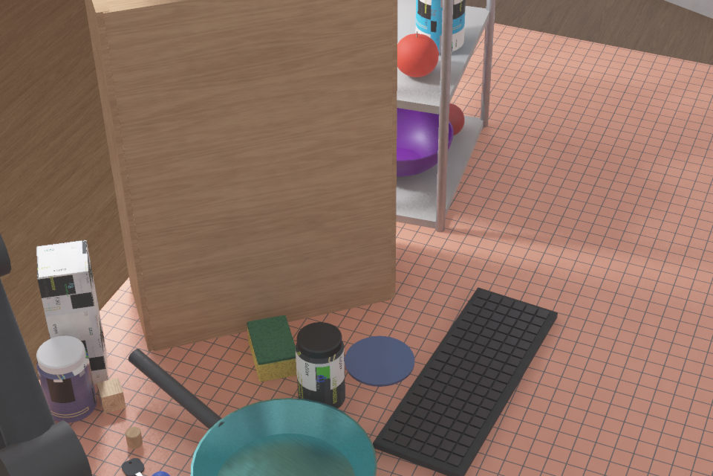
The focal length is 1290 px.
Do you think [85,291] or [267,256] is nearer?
[85,291]

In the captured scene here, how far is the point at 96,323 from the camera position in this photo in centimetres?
177.4

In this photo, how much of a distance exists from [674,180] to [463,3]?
494mm

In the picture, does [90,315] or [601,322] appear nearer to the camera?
[90,315]

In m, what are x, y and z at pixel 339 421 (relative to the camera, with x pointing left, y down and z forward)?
(0.022, 0.246, 1.733)

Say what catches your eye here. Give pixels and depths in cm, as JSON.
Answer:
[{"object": "keyboard", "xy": [466, 383], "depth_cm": 181.1}, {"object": "jar", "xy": [66, 378], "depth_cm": 172.7}]

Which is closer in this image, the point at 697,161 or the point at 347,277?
the point at 347,277

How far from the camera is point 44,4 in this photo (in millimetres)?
4535

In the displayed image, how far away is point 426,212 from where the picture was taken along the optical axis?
2.13 m

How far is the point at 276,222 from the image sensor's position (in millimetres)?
1820

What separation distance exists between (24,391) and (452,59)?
3.736 ft

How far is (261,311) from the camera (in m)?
1.91

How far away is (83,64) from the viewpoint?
165.81 inches

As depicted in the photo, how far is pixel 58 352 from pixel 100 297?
1581mm

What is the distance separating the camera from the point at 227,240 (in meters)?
1.81

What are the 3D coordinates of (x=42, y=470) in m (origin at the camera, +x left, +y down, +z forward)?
(0.263, 0.194, 1.080)

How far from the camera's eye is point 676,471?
170.2 centimetres

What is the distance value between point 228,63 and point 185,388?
1.466 ft
